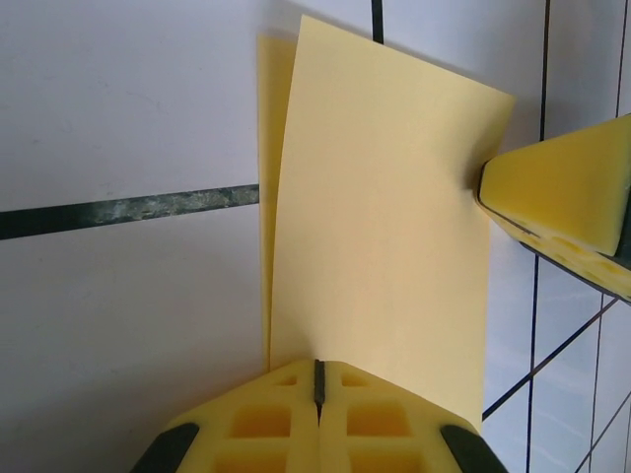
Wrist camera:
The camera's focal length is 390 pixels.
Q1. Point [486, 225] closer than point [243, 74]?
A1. No

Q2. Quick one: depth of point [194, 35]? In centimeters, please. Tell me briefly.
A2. Around 6.9 centimetres.

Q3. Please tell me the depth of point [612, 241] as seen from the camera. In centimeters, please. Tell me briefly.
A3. It's about 9.2 centimetres away.

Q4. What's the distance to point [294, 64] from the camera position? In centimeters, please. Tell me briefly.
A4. About 8.2 centimetres.

